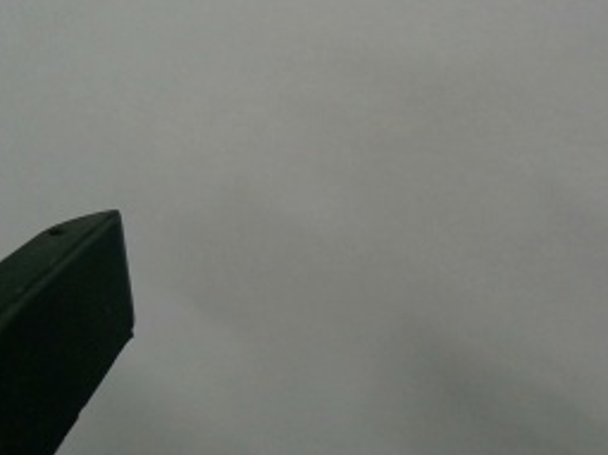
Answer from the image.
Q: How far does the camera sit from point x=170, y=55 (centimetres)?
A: 21.5 centimetres
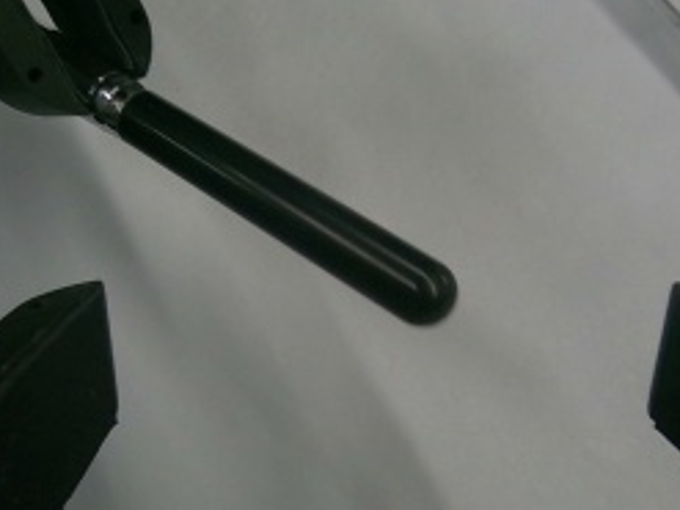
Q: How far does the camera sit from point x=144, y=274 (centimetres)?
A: 18.2 centimetres
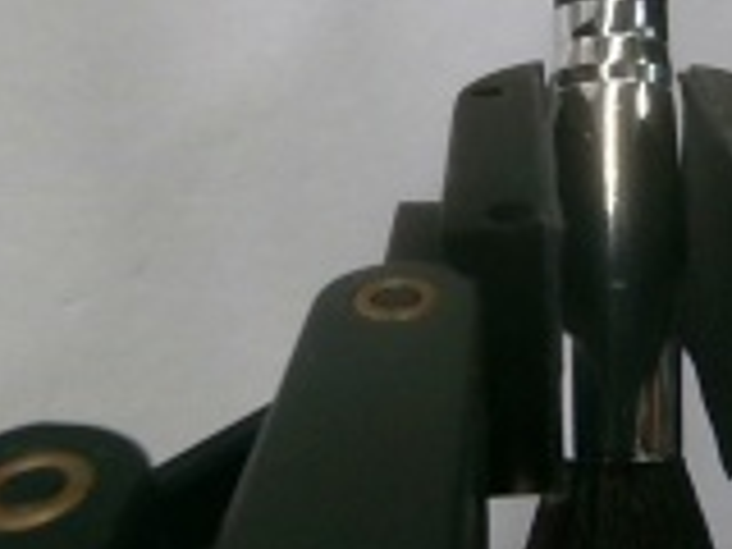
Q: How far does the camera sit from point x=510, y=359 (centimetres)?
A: 8.1 centimetres
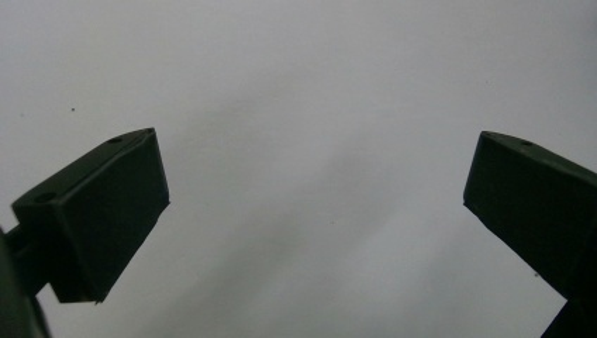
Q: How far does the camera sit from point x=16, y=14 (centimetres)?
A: 21.3 centimetres
